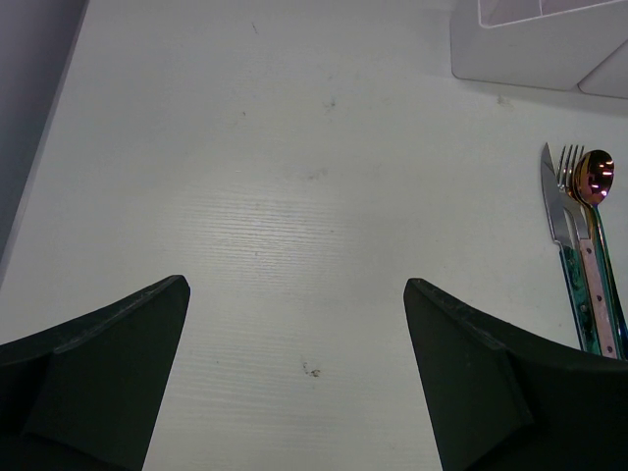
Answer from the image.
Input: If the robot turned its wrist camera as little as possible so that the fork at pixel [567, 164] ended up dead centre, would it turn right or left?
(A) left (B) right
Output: (B) right
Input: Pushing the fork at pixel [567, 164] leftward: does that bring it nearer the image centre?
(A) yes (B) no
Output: (A) yes
